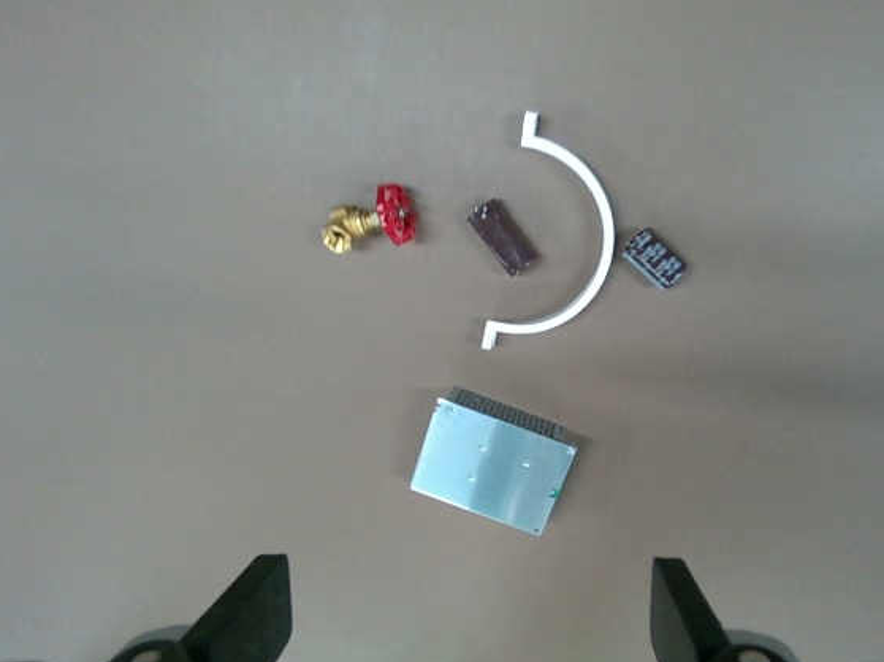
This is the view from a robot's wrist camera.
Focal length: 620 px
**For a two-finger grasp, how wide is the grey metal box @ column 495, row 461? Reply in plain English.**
The width across the grey metal box @ column 495, row 461 works out to 129 mm.

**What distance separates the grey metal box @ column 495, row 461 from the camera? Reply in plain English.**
Seen from the camera, the grey metal box @ column 495, row 461 lies at a depth of 552 mm.

